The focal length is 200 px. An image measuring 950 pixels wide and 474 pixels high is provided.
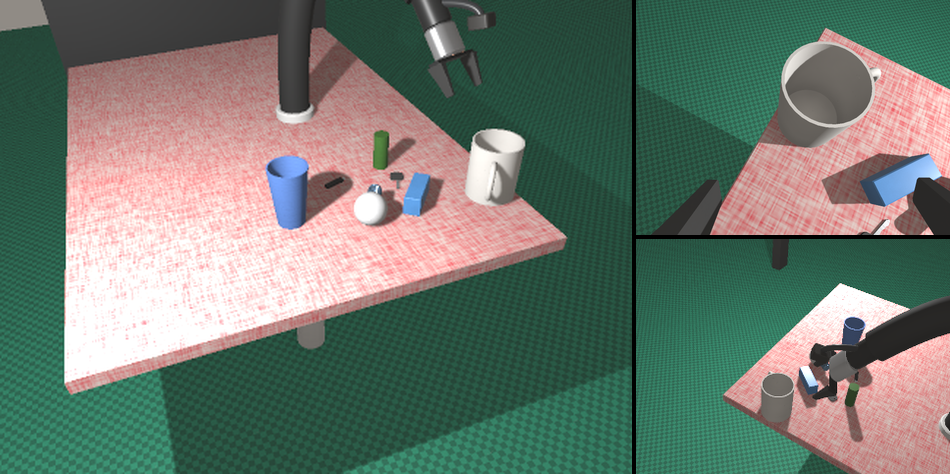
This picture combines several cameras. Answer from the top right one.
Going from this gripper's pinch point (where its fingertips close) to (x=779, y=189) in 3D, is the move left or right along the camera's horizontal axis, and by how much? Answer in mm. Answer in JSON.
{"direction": "left", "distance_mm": 29}

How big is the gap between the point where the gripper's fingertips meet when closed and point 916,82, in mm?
308

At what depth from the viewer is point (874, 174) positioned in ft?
0.882

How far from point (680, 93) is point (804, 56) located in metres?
1.103

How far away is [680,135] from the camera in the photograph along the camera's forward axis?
1035mm

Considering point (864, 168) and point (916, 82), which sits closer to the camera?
point (864, 168)

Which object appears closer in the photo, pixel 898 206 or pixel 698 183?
pixel 898 206

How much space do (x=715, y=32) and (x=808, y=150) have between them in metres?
1.245

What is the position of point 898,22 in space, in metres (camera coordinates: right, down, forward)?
(0.765, -0.694, 1.443)

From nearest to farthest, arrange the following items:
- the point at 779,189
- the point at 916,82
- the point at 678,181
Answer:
the point at 779,189 → the point at 916,82 → the point at 678,181

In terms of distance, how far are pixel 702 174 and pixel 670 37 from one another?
850mm

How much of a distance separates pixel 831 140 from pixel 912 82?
170mm

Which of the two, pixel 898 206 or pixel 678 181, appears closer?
pixel 898 206

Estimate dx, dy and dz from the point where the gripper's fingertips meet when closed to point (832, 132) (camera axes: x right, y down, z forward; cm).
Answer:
(2.6, -2.1, 9.1)

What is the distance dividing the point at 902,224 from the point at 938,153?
0.379ft

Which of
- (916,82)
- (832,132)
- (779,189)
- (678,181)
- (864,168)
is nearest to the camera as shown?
(832,132)

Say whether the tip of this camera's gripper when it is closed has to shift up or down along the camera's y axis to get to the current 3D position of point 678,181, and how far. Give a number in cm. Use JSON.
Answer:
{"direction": "down", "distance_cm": 27.5}

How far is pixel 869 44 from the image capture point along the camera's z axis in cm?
135.3

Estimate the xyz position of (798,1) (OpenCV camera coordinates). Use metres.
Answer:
(0.040, -0.823, 1.402)

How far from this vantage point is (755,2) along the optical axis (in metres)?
1.357

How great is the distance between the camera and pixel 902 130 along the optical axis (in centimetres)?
29.3

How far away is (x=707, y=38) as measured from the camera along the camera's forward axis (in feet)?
4.033

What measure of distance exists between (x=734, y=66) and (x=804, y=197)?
108.7 centimetres

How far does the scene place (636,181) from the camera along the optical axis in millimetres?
949

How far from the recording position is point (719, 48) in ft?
3.994

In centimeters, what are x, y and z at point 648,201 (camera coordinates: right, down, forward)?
(-67.4, 39.4, 92.8)

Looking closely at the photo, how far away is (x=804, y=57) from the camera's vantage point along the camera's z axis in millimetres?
208
